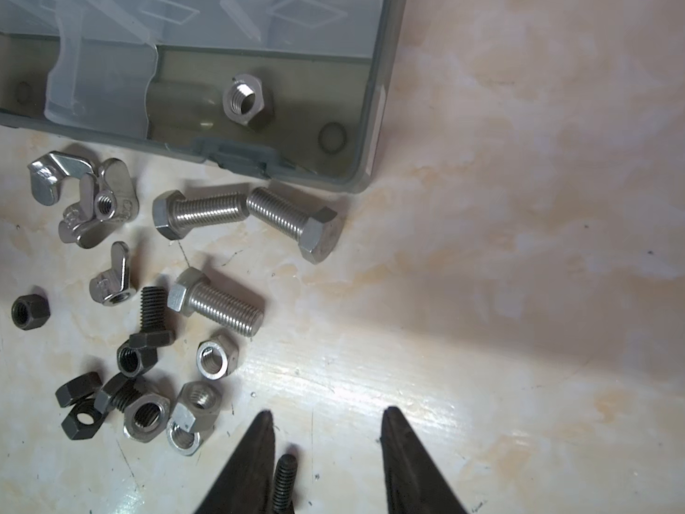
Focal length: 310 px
Prompt: What distance separates the point at [381, 491] from the camera?
Response: 6.6 inches

Prompt: Identify whichever of the point at [661, 11] and the point at [75, 420] lies farther from the camera.
Response: the point at [75, 420]

Prompt: Estimate the true distance between the point at [75, 420] and the point at [142, 323].
Response: 3.1 inches

Prompt: Who's farther from the camera here, the point at [519, 445] or the point at [142, 323]?
Response: the point at [142, 323]

Prompt: distance camera the point at [621, 346]
Response: 5.6 inches

